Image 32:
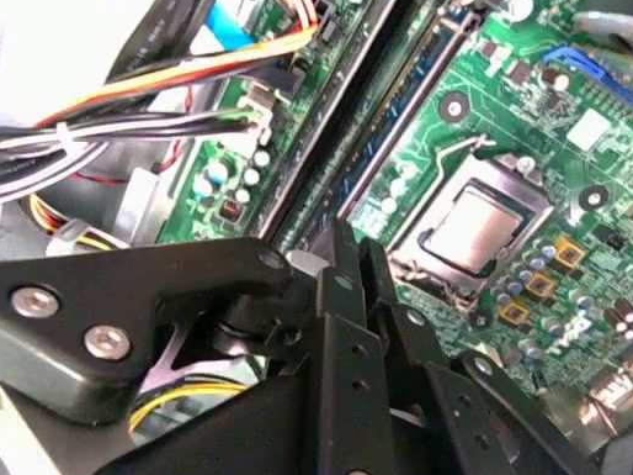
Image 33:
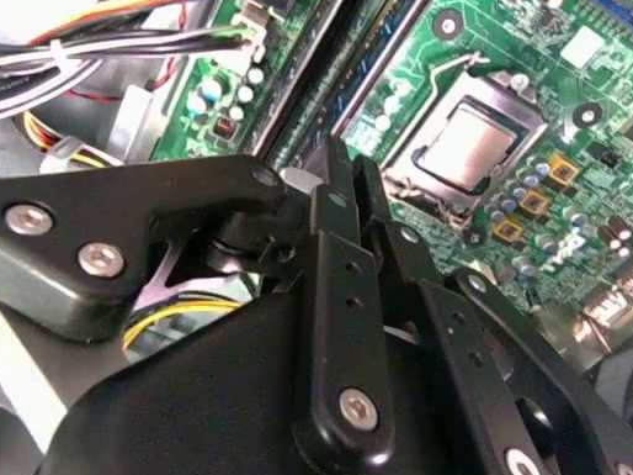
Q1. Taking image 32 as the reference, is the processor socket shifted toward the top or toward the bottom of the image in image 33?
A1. Toward the top.

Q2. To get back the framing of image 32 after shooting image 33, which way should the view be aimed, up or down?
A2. Up.

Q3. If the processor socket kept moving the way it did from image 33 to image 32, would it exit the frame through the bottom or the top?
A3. The bottom.

